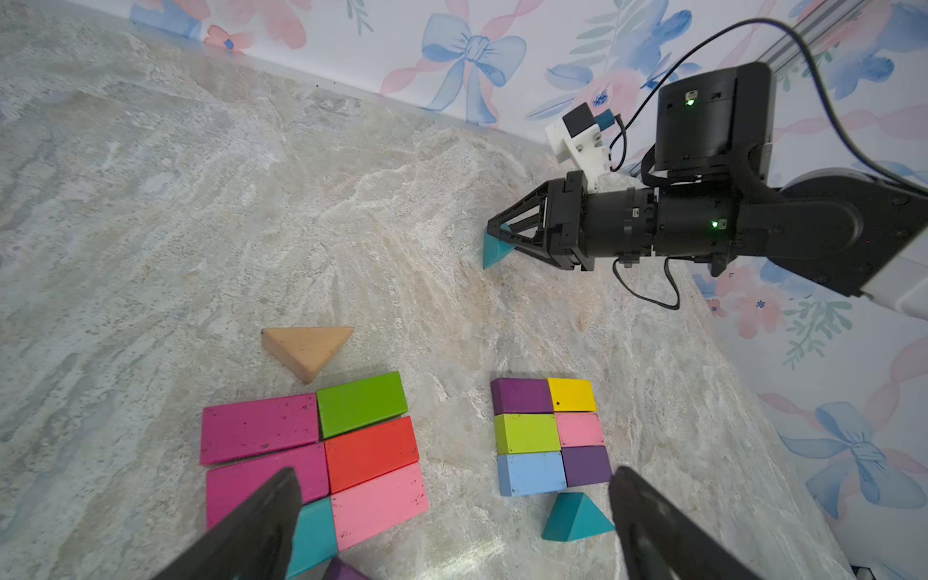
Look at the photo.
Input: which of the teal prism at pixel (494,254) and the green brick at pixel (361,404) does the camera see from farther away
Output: Looks like the teal prism.
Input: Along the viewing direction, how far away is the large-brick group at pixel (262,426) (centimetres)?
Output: I'd say 19.4 cm.
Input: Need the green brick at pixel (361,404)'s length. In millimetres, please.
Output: Best guess, 59 mm.
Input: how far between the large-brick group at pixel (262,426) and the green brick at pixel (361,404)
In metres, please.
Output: Estimated: 0.059 m.
